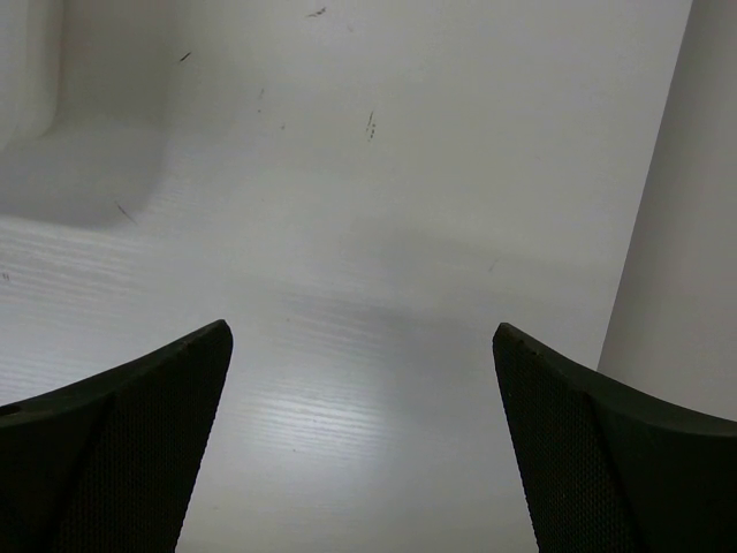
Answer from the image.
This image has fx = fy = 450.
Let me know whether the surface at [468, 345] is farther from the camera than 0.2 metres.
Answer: Yes
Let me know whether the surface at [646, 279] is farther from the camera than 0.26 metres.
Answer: Yes
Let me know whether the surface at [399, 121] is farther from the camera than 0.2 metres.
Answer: Yes
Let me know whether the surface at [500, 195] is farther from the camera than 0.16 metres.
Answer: Yes
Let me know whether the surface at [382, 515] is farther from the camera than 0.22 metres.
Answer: Yes
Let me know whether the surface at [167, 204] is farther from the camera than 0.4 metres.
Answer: No
